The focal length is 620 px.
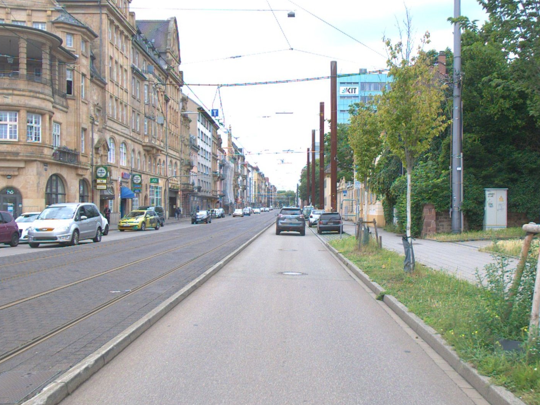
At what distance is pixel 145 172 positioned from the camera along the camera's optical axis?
70.9m

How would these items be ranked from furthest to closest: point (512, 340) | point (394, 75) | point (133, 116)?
point (133, 116), point (394, 75), point (512, 340)

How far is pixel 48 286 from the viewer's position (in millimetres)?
11794

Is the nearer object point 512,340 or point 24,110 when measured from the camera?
point 512,340

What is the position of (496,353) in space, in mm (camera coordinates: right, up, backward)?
(2280, -1447, -6165)

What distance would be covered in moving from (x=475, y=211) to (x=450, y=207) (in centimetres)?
117

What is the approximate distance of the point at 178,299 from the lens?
9936mm

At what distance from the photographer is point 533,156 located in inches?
1161

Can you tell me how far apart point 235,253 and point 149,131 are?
53008mm

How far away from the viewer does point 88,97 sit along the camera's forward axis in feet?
162

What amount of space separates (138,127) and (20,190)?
3001cm

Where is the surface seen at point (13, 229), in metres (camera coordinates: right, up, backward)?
(-10.56, -1.05, -25.80)

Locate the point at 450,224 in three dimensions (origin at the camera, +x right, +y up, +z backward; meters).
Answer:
(9.01, -1.04, -30.68)

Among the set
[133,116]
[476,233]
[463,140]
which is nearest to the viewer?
[476,233]

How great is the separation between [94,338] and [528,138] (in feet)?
91.1

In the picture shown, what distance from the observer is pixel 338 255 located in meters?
22.1

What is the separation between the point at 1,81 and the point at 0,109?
168 centimetres

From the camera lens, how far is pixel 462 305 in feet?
30.8

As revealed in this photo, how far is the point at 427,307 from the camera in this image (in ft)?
30.5

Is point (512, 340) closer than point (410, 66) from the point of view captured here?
Yes

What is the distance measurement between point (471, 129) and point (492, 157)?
1964mm

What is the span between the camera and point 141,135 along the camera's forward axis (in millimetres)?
70240
